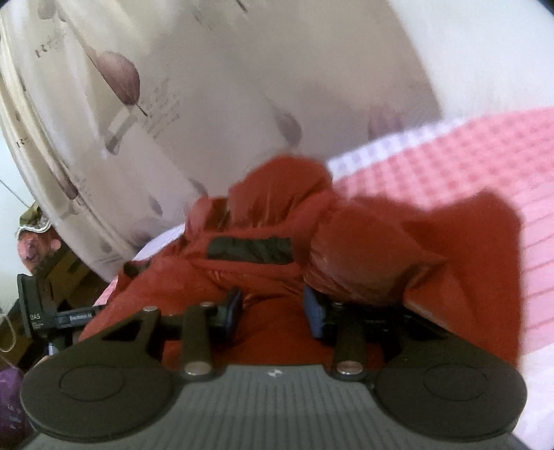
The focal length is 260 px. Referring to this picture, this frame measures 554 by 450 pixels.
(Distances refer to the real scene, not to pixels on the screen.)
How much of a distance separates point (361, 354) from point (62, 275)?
4.059ft

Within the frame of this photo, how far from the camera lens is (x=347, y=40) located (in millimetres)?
234

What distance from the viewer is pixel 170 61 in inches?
11.67

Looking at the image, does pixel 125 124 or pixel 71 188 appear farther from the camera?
pixel 71 188

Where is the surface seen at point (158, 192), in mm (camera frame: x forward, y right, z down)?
(594, -299, -105)

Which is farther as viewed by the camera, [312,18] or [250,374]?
[312,18]

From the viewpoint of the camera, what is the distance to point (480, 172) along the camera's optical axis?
0.656 ft

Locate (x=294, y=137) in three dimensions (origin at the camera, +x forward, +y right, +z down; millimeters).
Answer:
(351, 22, -138)

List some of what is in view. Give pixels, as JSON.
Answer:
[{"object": "shiny sleeve", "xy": [364, 262]}]

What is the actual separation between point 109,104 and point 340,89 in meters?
0.487

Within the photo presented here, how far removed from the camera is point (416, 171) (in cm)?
25.8

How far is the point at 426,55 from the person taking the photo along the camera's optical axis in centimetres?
21.1

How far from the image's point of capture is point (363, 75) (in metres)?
0.259

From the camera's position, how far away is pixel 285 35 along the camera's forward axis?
0.811 feet

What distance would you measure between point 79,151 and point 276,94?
601 millimetres

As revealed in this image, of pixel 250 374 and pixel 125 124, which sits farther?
pixel 125 124

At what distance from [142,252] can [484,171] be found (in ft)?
2.715

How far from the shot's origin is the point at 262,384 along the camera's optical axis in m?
0.052
